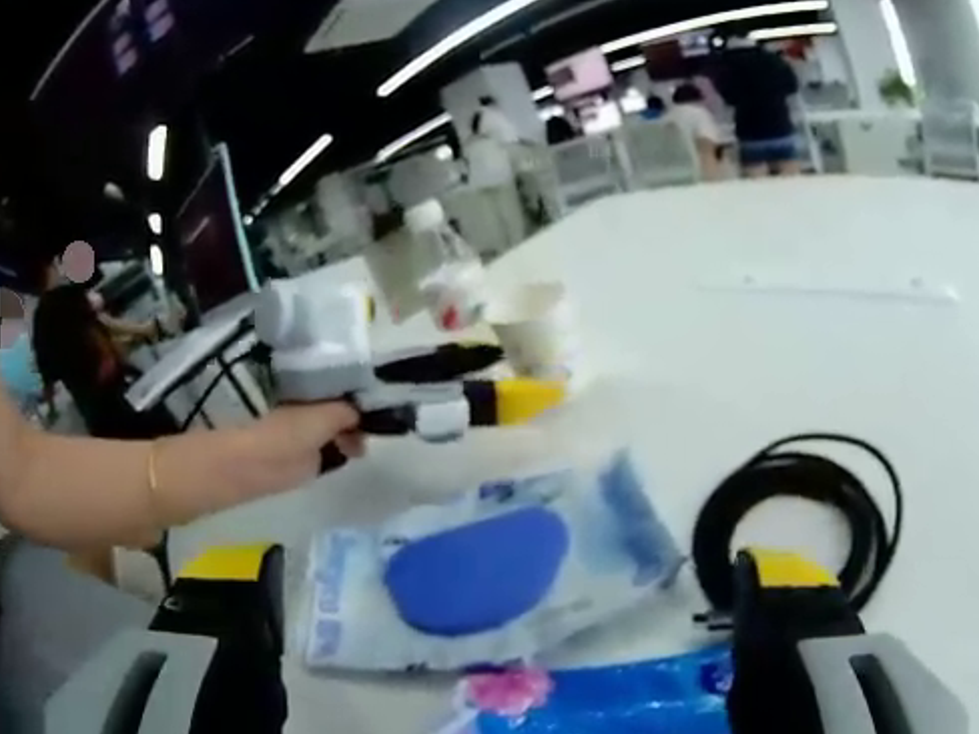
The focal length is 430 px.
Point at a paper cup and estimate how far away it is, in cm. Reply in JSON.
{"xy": [540, 357], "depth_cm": 31.8}
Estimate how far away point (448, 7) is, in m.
2.881
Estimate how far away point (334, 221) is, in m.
4.638
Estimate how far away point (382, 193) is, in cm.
468.8
